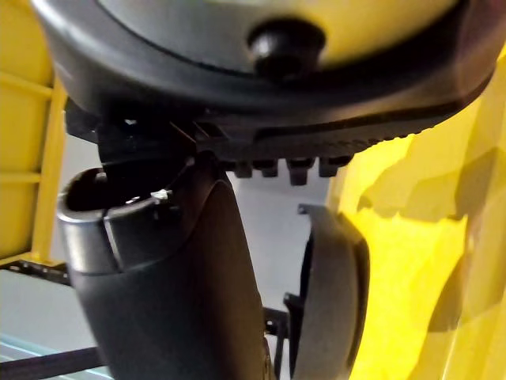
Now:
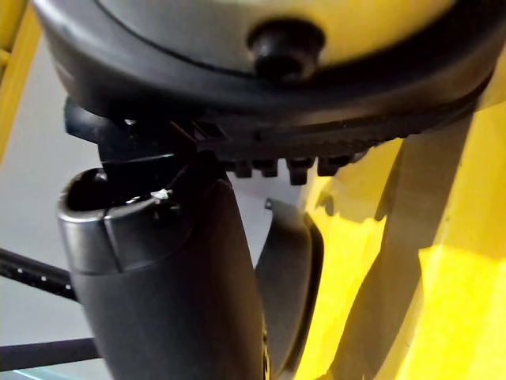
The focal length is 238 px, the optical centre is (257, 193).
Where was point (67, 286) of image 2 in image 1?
hidden
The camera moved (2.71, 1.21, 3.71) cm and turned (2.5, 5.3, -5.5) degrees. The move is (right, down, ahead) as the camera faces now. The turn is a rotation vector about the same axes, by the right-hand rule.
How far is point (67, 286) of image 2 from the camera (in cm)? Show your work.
In image 1: hidden, so can't triangulate
Depth by eye ≈ 55.1 cm
